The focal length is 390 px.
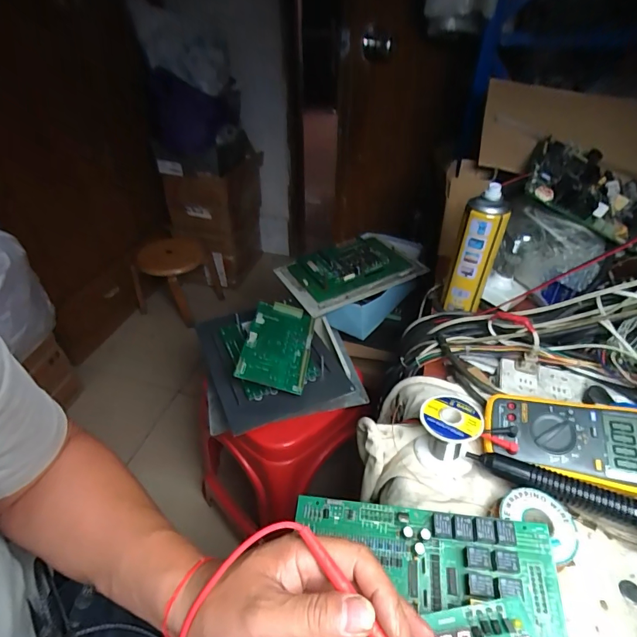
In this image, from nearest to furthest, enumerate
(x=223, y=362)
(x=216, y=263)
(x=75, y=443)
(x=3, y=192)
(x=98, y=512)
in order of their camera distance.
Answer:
(x=98, y=512), (x=75, y=443), (x=223, y=362), (x=3, y=192), (x=216, y=263)

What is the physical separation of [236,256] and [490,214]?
124.3 centimetres

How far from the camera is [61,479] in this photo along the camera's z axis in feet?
1.050

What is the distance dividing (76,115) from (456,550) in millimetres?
1643

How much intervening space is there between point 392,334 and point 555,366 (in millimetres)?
407

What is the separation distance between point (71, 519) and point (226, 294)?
1486 millimetres

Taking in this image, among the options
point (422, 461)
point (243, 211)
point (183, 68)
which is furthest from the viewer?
point (243, 211)

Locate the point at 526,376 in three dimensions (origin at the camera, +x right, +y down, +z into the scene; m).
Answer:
(0.285, 0.080, 0.543)

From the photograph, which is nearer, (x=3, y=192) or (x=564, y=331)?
(x=564, y=331)

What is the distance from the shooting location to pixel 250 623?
0.221 m

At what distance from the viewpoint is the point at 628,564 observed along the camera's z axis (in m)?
0.373

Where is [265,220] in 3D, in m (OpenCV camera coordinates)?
(-0.258, -0.478, 1.924)

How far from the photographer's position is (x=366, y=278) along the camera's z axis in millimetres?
888

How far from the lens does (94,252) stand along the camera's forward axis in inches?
53.27

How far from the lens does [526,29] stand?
0.809 m

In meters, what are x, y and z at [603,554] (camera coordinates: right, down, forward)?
(0.276, 0.228, 0.382)

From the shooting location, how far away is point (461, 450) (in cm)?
45.0

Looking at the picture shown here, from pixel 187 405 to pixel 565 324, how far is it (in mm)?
1117

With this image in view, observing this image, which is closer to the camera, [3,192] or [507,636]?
[507,636]

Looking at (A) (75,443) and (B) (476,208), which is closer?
(A) (75,443)

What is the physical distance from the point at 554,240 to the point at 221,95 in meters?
1.047

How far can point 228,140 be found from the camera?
132.0 cm

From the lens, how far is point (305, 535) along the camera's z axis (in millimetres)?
252
